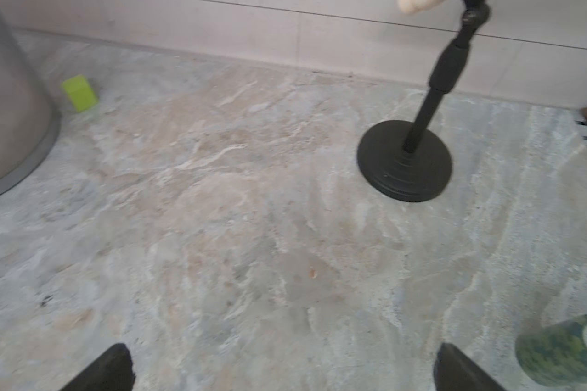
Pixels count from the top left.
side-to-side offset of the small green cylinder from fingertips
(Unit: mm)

right 215

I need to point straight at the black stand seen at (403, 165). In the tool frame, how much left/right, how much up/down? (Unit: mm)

right 150; down 63

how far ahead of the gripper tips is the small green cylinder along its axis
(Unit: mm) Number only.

87

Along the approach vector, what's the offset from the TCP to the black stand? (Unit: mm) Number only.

282

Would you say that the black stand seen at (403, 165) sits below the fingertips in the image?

no

